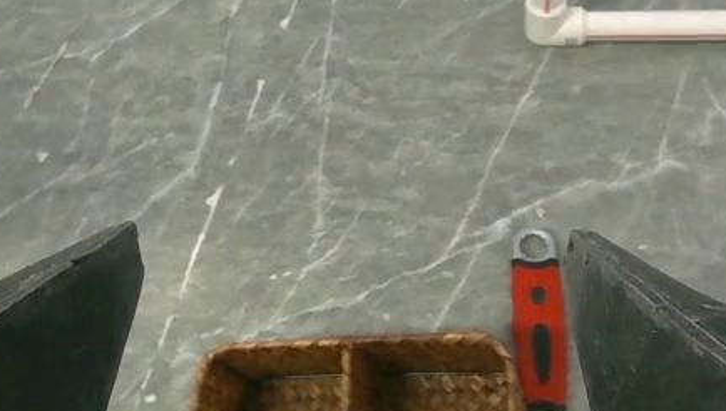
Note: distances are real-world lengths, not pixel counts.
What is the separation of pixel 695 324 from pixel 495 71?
54.6 centimetres

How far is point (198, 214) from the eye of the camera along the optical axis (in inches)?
23.48

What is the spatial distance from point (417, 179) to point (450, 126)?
0.06m

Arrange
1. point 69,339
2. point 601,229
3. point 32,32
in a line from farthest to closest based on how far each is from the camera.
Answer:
point 32,32, point 601,229, point 69,339

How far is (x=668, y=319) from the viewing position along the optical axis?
0.10 metres

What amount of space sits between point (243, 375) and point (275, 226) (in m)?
0.13

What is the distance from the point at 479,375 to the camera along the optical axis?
48.2cm

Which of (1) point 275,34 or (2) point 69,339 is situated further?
(1) point 275,34

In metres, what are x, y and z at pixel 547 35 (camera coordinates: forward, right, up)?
(0.607, 0.158, 0.145)

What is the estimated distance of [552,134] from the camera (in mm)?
579

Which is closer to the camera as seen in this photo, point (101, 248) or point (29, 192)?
point (101, 248)

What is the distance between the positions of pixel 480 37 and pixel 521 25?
0.04 m

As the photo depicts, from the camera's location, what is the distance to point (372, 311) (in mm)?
533

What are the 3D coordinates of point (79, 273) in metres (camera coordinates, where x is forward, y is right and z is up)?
(0.122, -0.047, -0.011)

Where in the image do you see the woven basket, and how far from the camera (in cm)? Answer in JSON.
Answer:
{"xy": [357, 343], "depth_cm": 43.7}

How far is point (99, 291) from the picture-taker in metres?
0.13

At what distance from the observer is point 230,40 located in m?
0.68

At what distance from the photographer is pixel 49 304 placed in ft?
0.36
